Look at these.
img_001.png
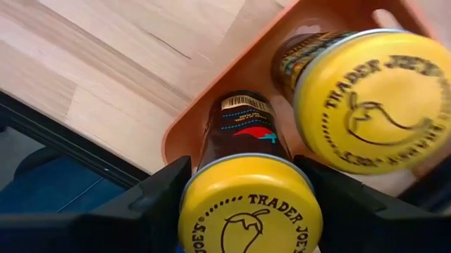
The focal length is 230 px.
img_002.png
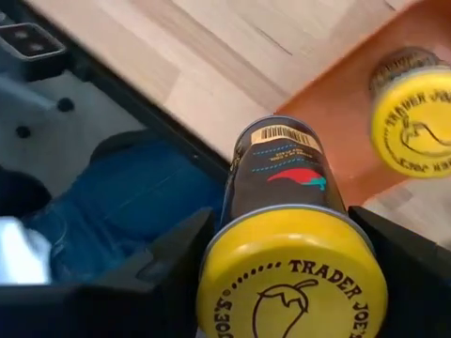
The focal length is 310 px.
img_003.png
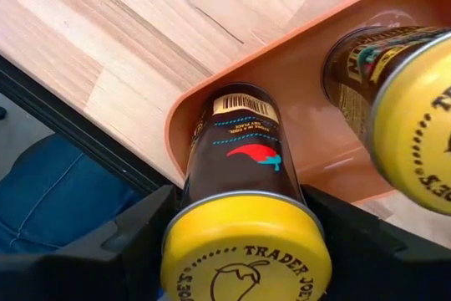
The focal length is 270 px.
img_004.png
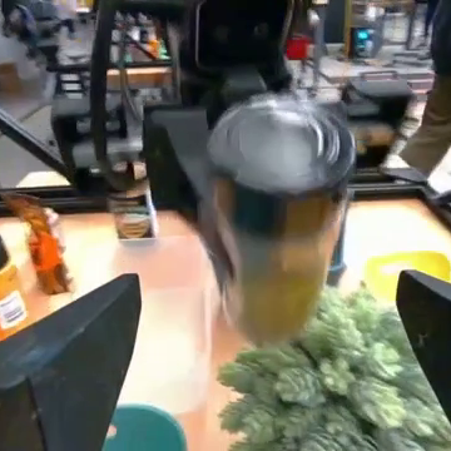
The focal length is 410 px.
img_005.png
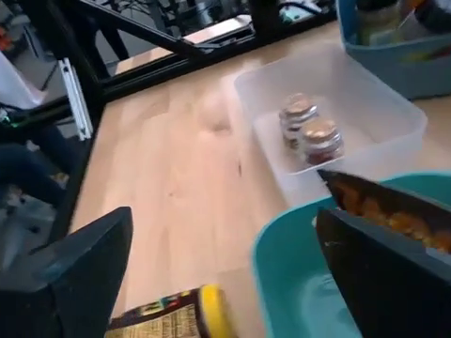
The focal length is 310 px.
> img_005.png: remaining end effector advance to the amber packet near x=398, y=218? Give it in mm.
The amber packet near x=398, y=218 is 34 millimeters ahead.
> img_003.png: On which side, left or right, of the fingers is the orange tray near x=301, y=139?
That's right.
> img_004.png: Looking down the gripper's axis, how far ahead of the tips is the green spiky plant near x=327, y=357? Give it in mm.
Close to 87 millimeters.
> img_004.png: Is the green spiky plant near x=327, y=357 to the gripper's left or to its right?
Right, as far as I can tell.
